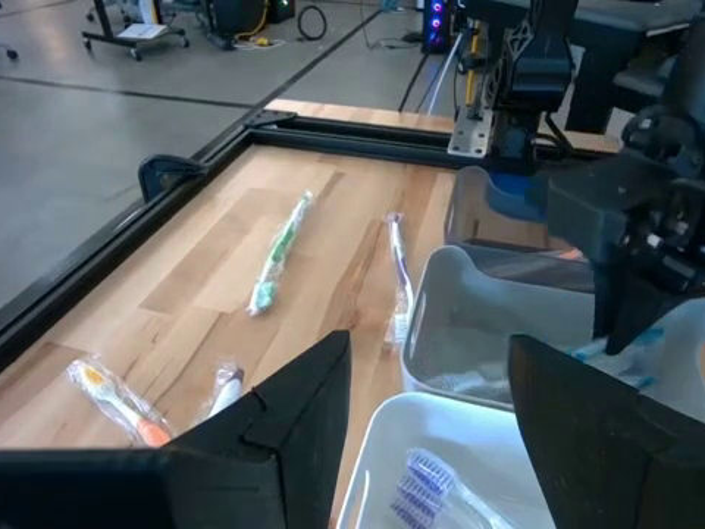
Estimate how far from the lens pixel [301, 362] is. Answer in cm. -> 9 cm.
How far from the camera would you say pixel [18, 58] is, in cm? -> 386 cm.
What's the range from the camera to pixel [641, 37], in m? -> 0.72 m.
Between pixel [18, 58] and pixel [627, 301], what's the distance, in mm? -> 4796 mm.
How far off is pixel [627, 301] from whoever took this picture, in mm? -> 291 mm.
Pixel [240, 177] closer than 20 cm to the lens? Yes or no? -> No.
